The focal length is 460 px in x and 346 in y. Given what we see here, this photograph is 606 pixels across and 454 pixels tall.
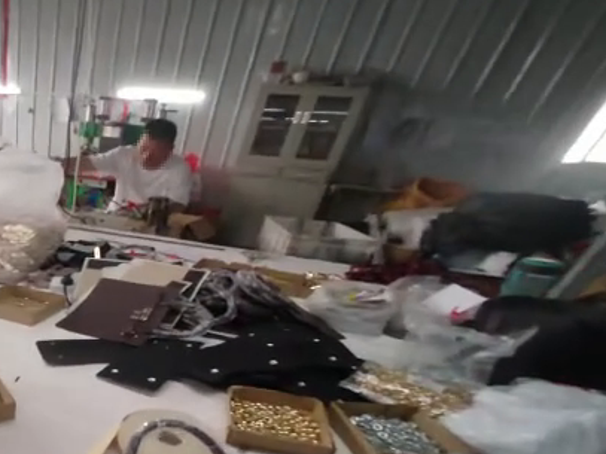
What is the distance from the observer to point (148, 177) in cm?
236.5

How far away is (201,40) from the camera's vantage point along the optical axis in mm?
4524

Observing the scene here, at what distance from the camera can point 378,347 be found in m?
1.112

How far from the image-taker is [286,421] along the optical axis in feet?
2.271

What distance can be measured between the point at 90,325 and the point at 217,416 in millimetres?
383

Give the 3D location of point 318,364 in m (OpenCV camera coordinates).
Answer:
(0.044, 0.298, 0.841)

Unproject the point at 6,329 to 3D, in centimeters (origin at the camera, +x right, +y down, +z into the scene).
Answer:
(-52.7, 22.4, 76.0)

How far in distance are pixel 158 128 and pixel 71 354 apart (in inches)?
73.74

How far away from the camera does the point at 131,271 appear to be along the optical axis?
41.55 inches

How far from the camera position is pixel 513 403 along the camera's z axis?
815 millimetres

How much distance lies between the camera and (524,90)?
491.4 centimetres

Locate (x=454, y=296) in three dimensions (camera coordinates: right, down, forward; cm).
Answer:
(33.6, 22.8, 135.9)

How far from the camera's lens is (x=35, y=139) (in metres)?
4.910

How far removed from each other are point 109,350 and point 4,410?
0.289 meters

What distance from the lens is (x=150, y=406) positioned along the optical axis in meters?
0.615
